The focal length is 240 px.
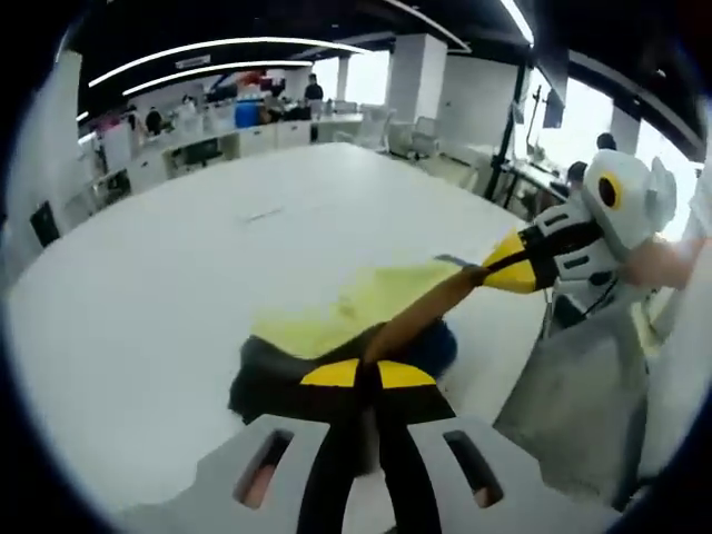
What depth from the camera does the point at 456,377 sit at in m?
0.252

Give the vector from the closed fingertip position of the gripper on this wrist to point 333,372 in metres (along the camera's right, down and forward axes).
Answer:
(-0.012, -0.001, -0.029)

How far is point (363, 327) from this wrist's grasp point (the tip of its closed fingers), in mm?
178

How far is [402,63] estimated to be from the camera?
3253 millimetres

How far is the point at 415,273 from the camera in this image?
15.29 inches

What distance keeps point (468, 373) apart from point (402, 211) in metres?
0.421

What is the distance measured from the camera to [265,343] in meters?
0.255

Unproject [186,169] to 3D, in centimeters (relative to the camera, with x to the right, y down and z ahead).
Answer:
(-235.8, -120.3, 227.6)

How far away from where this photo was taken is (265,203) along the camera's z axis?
1.819ft

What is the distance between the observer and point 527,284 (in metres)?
0.156

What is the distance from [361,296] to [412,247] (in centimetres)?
17.4

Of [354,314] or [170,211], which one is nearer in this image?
[354,314]

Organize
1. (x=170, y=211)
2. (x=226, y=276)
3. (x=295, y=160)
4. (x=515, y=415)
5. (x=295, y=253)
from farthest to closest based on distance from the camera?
(x=295, y=160) > (x=170, y=211) > (x=295, y=253) > (x=226, y=276) > (x=515, y=415)

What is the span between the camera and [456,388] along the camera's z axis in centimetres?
24.0

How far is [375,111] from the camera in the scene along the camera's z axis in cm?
223.3

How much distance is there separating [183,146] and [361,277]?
2295 mm

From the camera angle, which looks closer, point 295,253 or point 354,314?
point 354,314

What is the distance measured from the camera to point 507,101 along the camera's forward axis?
322.0 centimetres

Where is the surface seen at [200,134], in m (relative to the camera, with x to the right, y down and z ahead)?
(-1.540, -1.189, 1.572)

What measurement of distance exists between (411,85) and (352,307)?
454.8 cm

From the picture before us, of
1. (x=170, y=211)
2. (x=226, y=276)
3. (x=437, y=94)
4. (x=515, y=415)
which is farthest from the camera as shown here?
(x=437, y=94)

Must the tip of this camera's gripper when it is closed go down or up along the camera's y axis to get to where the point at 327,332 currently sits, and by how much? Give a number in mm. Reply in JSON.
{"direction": "down", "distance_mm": 40}

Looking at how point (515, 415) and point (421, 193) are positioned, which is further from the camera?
point (421, 193)

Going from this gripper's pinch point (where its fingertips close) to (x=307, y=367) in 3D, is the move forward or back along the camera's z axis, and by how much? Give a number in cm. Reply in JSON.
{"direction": "forward", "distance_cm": 11.0}

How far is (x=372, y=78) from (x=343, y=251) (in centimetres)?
704.4

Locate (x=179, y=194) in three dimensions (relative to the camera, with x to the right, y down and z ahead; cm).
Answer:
(-62.4, -22.5, 58.9)

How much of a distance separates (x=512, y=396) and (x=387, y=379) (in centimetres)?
27.6
